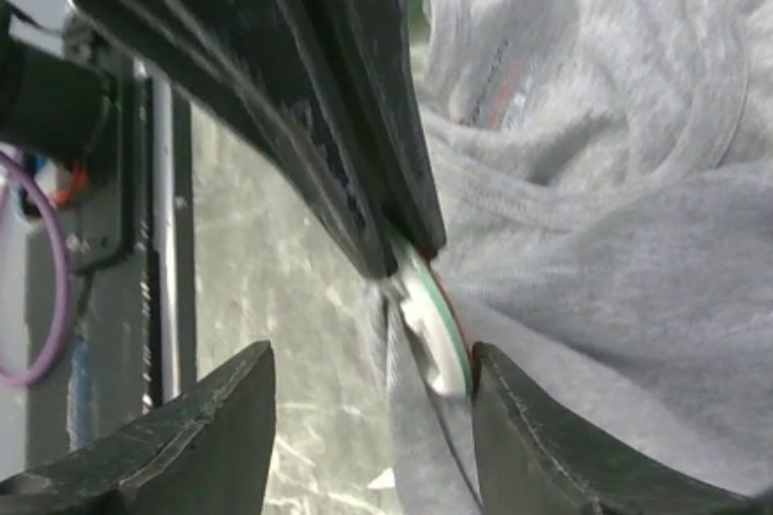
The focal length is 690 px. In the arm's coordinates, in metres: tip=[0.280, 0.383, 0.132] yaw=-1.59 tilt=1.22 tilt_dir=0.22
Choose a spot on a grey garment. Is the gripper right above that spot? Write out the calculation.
Grey garment: at (680, 83)
Going straight down, the gripper lands at: (566, 398)
Offset right in the image ≈ 0.051 m
Offset up in the image ≈ 0.102 m
Image right, in the arm's axes = (cos(yaw), sin(yaw)) = (cos(-1.59), sin(-1.59)) = (-0.019, -1.000)
Image up, in the arm's axes = (-sin(yaw), cos(yaw)) = (1.000, -0.019)
Move = offset right × image right + offset up × image up = 0.051 × (-0.019, -1.000) + 0.102 × (1.000, -0.019) = (0.101, -0.053) m
New position = tip + move = (0.280, 0.383) + (0.101, -0.053) = (0.381, 0.330) m
Length of the move = √(0.101² + (-0.053)²) = 0.114 m
Lined up (within 0.02 m)? 0.114 ≥ 0.02, so no
